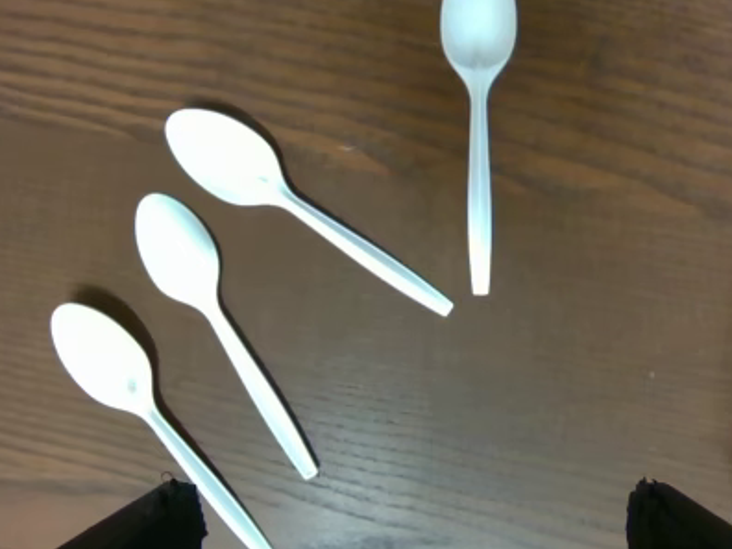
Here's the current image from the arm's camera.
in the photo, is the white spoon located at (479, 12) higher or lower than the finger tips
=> higher
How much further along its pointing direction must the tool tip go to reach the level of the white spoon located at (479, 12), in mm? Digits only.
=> 253
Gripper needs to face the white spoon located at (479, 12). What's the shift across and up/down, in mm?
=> right by 35, up by 71
